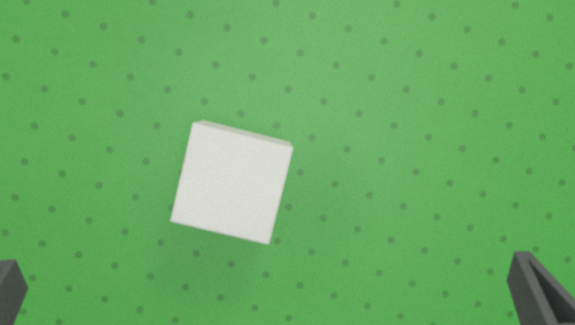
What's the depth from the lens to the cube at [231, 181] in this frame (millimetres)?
The cube at [231, 181] sits about 269 mm away.
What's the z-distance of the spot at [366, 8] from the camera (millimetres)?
Looks like 309 mm.
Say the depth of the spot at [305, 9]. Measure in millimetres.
Maybe 308 mm.
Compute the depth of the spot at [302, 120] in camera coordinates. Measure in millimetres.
It's roughly 313 mm from the lens.
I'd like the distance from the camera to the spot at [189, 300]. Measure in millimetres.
320 mm or so.
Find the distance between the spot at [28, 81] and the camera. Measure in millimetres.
It's about 307 mm away.
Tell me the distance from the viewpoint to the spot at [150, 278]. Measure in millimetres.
It's roughly 318 mm from the lens.
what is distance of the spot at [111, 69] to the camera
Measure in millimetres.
Estimated at 307 mm.
